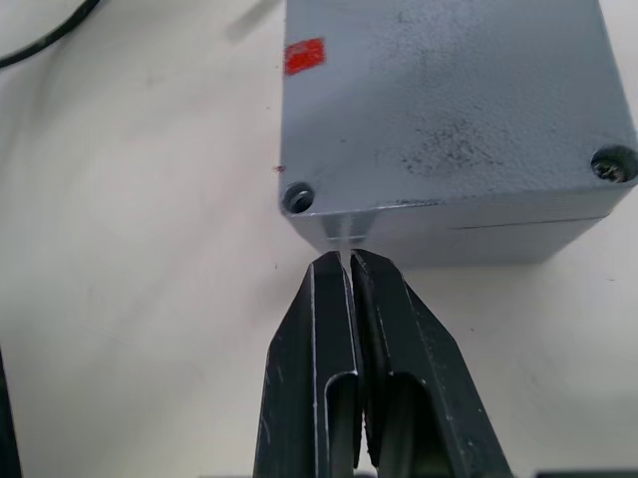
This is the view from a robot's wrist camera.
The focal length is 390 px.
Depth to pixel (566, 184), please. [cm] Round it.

7 centimeters

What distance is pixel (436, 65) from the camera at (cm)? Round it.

9 centimeters

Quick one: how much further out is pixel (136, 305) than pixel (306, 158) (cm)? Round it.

7 centimeters

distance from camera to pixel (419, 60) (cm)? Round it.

9 centimeters

